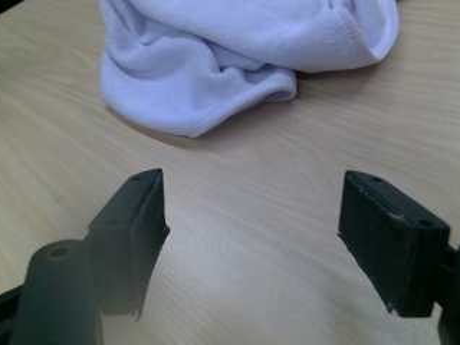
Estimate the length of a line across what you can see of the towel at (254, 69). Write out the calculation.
True size: about 18.8 cm
Opposite edges: (101, 69), (348, 69)
Apparent size = 348 - 101 = 247 px
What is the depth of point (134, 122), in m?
0.231
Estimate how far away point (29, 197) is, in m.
0.207
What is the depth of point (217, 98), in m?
0.213
